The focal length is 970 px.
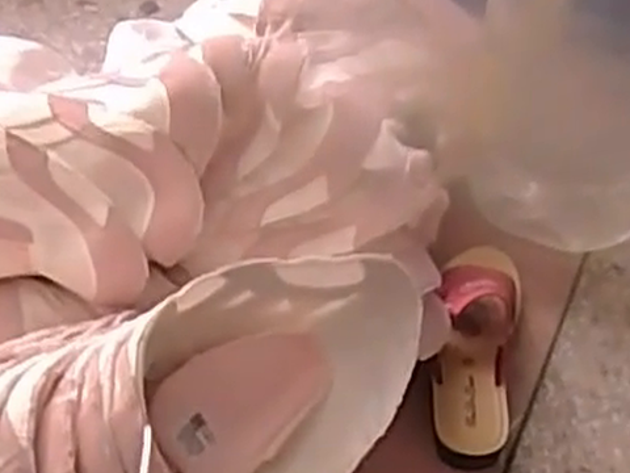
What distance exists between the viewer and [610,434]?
845mm

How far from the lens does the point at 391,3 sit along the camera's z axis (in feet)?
3.412

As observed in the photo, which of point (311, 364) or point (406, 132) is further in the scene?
point (406, 132)

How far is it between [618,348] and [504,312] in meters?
0.114

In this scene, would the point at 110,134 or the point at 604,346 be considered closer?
the point at 110,134

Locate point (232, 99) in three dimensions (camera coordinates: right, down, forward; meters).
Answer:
(-0.063, -0.105, 0.750)

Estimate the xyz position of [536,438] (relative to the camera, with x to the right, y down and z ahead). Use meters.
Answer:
(0.195, 0.178, 0.845)

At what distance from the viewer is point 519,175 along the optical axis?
36.95 inches

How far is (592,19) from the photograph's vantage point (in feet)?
2.909

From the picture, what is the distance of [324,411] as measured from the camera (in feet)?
2.074

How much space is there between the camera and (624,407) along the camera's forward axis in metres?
0.862

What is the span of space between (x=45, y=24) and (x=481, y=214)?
24.52 inches

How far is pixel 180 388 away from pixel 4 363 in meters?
0.110

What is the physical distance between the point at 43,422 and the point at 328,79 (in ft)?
1.724

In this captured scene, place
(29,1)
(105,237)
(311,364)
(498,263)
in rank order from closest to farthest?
(311,364) → (105,237) → (498,263) → (29,1)

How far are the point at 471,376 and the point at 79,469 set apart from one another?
0.406 m

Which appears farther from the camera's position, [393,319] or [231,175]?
[231,175]

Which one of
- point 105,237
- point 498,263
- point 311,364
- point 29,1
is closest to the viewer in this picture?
point 311,364

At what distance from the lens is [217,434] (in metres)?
0.621

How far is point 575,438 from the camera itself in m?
0.842

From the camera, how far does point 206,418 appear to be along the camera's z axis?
2.033 ft

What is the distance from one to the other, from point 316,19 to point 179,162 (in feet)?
1.229

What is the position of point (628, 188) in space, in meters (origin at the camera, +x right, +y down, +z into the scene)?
(0.296, -0.045, 0.910)
